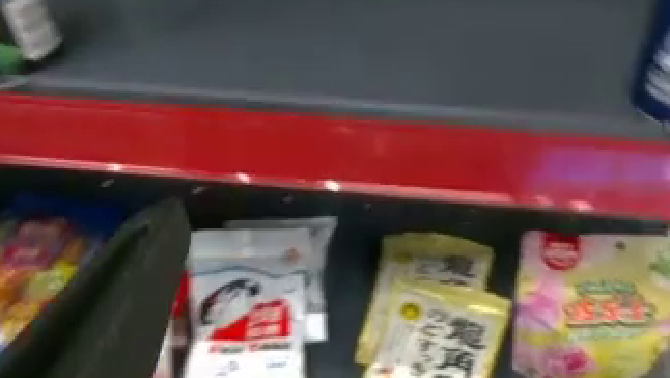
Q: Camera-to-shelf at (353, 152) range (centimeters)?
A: 37.3cm
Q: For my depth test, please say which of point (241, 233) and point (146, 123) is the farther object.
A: point (241, 233)
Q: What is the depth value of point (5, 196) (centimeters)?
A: 93.0cm
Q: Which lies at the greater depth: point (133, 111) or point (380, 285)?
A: point (380, 285)
